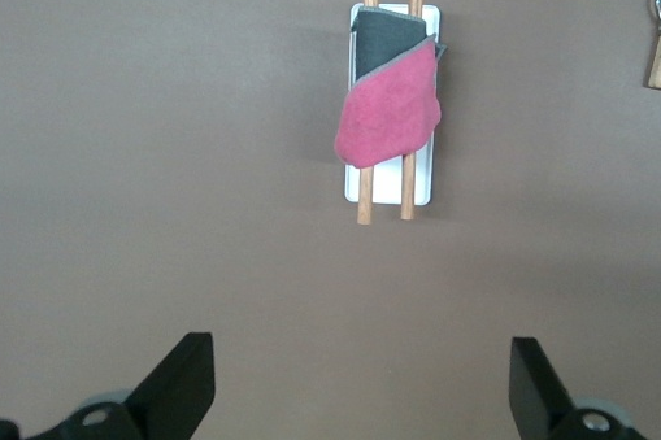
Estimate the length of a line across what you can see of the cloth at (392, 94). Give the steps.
Real span ≈ 14.7 cm
Edges: (382, 161), (404, 15)
Span in pixels = √((404 − 382)² + (161 − 15)²) = 148 px
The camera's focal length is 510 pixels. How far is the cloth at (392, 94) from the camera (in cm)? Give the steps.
Distance = focal length × real span / span in pixels = 510 × 14.7 / 148 = 50.7 cm
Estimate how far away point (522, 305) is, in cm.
64.1
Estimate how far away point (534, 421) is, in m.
0.13
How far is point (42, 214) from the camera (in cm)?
65.6
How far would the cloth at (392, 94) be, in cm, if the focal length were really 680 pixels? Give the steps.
Distance = focal length × real span / span in pixels = 680 × 14.7 / 148 = 67.5 cm
